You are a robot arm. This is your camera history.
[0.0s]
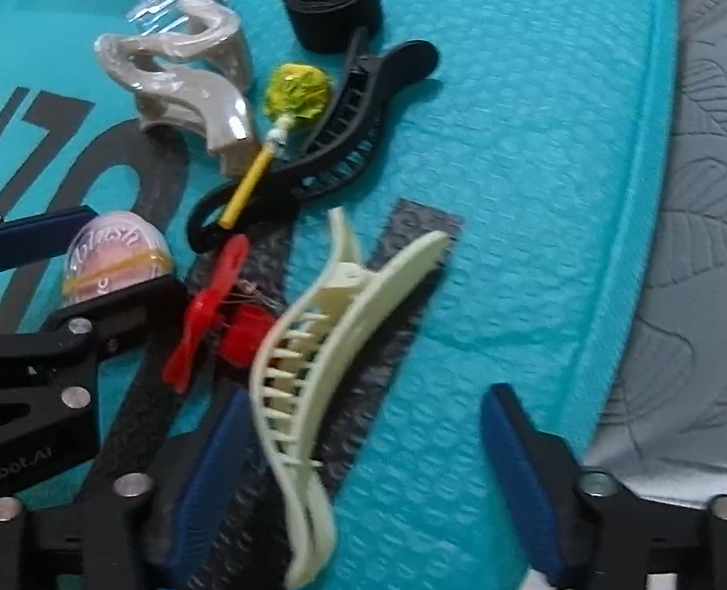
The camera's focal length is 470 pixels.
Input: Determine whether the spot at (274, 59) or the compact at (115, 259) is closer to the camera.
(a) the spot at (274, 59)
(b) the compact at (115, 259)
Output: b
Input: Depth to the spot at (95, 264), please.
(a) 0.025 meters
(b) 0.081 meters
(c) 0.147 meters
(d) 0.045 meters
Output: c
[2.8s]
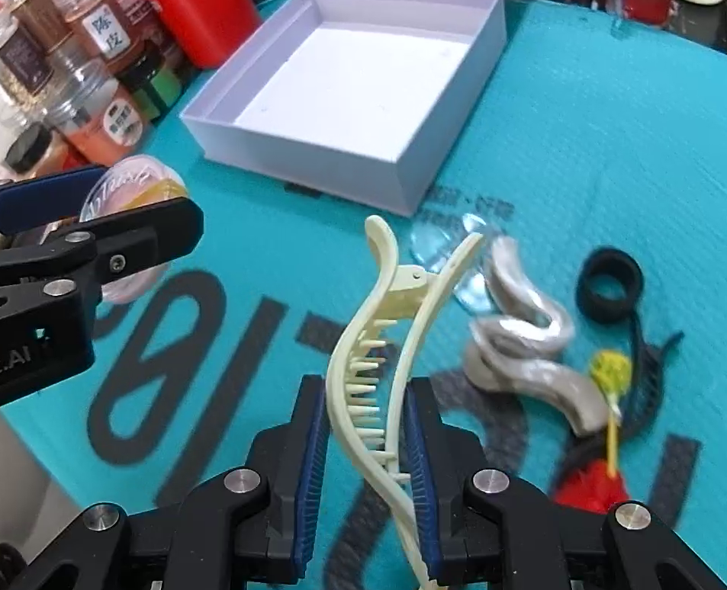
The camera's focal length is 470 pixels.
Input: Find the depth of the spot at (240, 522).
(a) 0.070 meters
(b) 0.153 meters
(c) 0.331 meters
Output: a
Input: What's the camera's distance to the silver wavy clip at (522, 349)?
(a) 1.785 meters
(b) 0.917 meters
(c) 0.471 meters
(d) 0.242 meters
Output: d
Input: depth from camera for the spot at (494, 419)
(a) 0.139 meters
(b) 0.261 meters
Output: b
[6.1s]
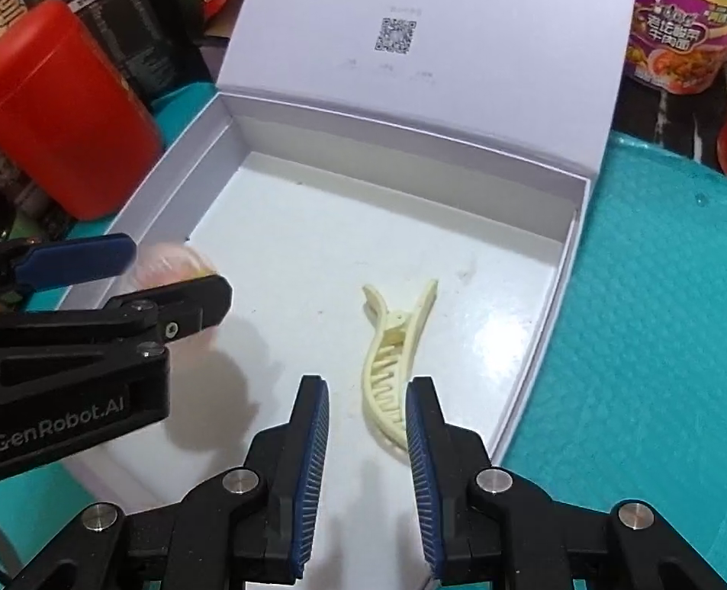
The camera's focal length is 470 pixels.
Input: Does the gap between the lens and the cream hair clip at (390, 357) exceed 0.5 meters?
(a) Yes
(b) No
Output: b
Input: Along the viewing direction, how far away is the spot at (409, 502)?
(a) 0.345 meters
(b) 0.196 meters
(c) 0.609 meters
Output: b
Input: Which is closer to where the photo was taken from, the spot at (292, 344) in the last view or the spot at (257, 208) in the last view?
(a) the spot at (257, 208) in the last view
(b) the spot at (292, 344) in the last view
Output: b
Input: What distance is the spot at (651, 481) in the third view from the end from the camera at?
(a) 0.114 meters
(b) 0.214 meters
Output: b
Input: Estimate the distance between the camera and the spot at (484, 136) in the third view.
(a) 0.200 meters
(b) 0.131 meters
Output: a
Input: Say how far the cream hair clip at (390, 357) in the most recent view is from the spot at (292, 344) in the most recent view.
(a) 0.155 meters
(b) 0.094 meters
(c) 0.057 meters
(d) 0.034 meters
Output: c
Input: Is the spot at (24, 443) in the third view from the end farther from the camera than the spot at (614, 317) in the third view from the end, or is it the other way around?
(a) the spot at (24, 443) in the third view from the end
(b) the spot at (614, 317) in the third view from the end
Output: b
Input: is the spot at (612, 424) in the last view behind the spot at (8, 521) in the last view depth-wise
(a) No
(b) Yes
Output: a
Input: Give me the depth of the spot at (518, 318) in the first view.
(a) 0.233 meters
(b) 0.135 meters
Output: b
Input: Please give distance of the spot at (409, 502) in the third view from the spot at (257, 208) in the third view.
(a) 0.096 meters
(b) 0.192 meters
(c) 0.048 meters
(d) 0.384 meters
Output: b
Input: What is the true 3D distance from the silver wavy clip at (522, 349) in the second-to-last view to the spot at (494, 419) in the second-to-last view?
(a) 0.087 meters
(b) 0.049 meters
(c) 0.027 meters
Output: b
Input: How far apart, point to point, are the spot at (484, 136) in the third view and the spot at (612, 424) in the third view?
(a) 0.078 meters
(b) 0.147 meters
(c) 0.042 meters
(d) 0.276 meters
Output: b
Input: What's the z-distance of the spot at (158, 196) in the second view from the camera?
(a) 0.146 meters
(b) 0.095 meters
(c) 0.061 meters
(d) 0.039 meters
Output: a
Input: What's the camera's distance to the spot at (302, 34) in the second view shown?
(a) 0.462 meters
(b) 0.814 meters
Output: a
